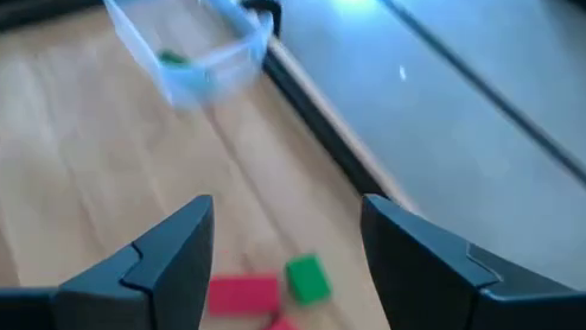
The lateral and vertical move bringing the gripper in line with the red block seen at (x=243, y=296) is 21mm left and 183mm down.
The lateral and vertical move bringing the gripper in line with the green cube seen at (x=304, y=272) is 32mm right and 167mm down.
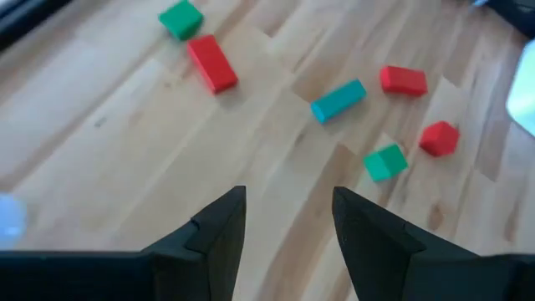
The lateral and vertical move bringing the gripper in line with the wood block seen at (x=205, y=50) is 80mm left and 60mm up.
